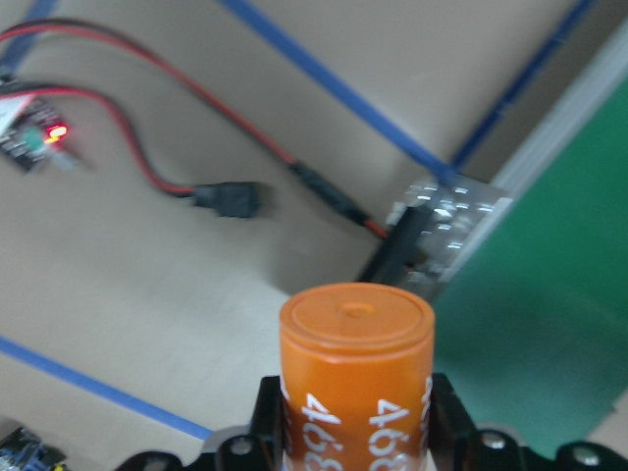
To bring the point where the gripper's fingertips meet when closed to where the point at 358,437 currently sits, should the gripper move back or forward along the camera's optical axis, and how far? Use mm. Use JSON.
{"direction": "back", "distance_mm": 36}

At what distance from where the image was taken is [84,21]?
23.2 centimetres

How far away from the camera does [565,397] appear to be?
260mm

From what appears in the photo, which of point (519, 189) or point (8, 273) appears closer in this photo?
point (519, 189)

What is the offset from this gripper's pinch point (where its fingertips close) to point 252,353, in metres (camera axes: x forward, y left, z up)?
(0.142, 0.055, -0.020)

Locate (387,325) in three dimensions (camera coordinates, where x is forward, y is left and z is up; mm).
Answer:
(131, -20, -25)

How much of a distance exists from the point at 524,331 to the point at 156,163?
22.2cm

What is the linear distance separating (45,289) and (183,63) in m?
0.155

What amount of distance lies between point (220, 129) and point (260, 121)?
0.023m

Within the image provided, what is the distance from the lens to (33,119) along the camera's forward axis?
238 mm

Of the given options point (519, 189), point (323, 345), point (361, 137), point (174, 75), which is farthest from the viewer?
point (361, 137)

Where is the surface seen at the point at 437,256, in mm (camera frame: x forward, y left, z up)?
(251, -66, -11)

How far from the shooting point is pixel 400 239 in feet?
0.870

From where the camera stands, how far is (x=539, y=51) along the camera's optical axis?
0.902 feet

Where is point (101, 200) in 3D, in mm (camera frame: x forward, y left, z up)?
(259, 122, 21)

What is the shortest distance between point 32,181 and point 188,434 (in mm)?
190

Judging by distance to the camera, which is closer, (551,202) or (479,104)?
(551,202)

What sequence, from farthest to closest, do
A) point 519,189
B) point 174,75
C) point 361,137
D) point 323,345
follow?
point 361,137 > point 174,75 > point 519,189 > point 323,345

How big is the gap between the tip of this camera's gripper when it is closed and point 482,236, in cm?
11.4

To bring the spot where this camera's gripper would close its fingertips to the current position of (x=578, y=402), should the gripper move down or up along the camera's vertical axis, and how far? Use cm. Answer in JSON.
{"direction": "down", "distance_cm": 3.8}

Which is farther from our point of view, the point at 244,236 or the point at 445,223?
the point at 244,236

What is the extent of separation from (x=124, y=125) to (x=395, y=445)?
0.213 metres

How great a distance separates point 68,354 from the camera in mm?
282

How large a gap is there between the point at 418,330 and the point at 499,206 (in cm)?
12.7

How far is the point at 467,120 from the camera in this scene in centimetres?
28.0

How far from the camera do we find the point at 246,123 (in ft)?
0.850

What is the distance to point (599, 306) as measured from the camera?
0.245m
